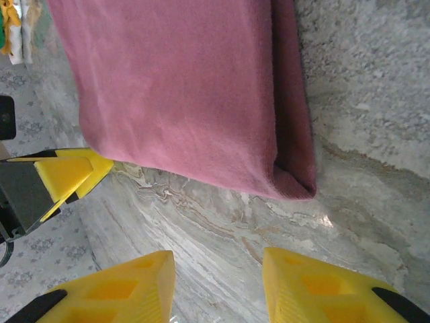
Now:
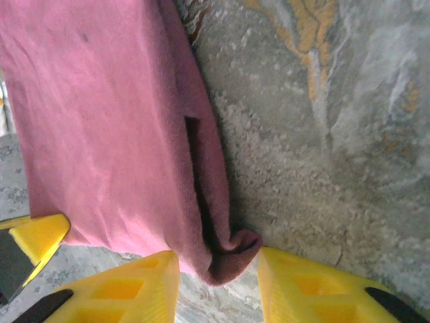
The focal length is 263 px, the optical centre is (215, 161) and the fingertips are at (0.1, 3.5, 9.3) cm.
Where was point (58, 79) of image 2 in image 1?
out of view
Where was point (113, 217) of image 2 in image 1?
[148, 126]
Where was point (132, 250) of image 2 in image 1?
[160, 164]
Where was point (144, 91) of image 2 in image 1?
out of view
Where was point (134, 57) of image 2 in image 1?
out of view
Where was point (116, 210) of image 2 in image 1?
[154, 118]
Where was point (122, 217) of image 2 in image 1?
[161, 125]
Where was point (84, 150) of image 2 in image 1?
[121, 56]
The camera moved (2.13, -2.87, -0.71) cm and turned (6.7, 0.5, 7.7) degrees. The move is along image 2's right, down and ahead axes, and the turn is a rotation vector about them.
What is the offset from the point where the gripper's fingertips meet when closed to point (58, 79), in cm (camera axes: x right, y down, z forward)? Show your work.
Match in image 1: out of view, so can't triangulate
Depth ~ 15.4 cm
Right of the camera = (x - centre x) * depth / focal length = (58 - 215) * 15.4 / 263 = -9.2 cm
Down from the camera = (y - centre y) * depth / focal length = (79 - 161) * 15.4 / 263 = -4.8 cm
Offset = (right, down, depth) - fingertips = (-9.2, -4.8, 15.4) - (0.1, 3.5, 9.3) = (-9.3, -8.3, 6.1) cm
Would closing now pinch that exact spot? no
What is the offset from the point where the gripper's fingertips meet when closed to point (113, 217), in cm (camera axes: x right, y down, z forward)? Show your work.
Match in image 1: (148, 126)
Lens distortion: small
With the camera's turn undone = (148, 126) rotated by (-6.7, -0.5, -7.7) degrees = (144, 166)
Shift in y = 166 - 217 = -51 px
Pixels from centre = 166 - 161 = 5 px
Depth = (focal length * move down - pixels from centre * move ahead) / shift = (263 * (-2.87) - 5 * (-0.71)) / (-51) = (-754.81 - (-3.55)) / (-51) = -751.26 / (-51) = 14.7 cm
Right of the camera = (x - centre x) * depth / focal length = (113 - 215) * 14.7 / 263 = -5.7 cm
Down from the camera = (y - centre y) * depth / focal length = (217 - 161) * 14.7 / 263 = 3.1 cm
Offset = (right, down, depth) - fingertips = (-5.7, 3.1, 14.7) - (0.1, 3.5, 9.3) = (-5.8, -0.4, 5.4) cm
Would closing now pinch that exact spot? no
